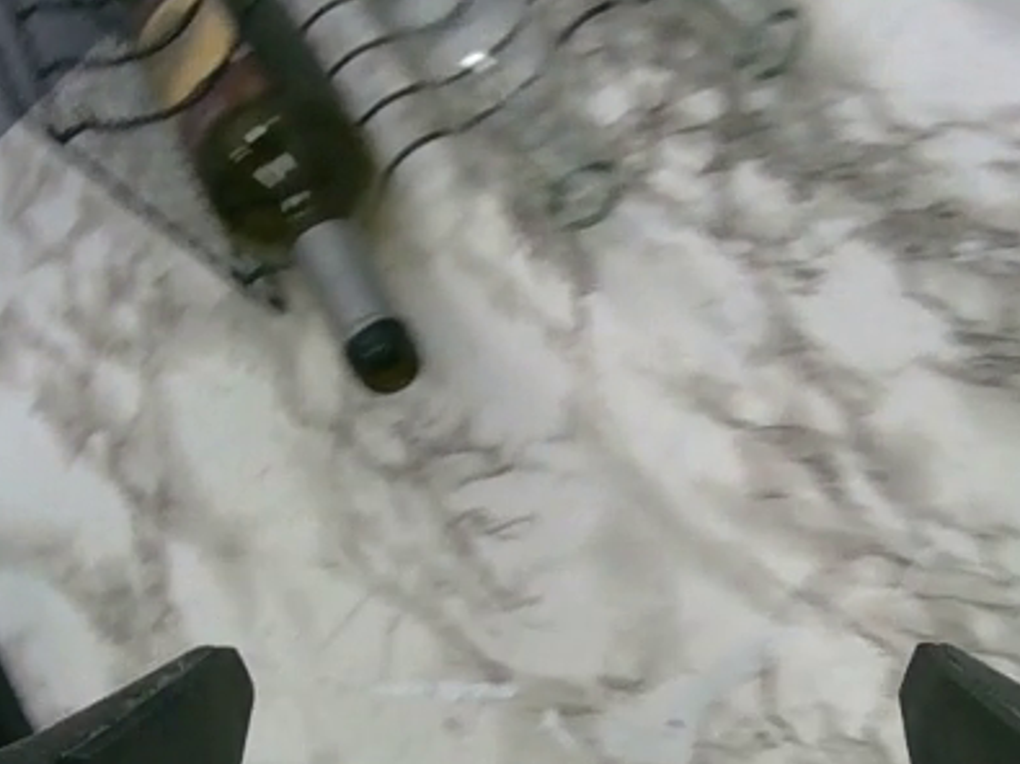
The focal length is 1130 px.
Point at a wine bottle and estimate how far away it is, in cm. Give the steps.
Position in the image: (280, 158)
Edge pixels: (201, 186), (339, 104)
Span in pixels = √((339 - 201)² + (186 - 104)²) = 161 px
Physical span ≈ 6.4 cm
Depth = focal length · physical span / span in pixels = 1130 · 6.4 / 161 = 44.9 cm
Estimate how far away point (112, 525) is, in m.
0.496
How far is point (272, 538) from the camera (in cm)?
46.2
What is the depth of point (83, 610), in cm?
48.4
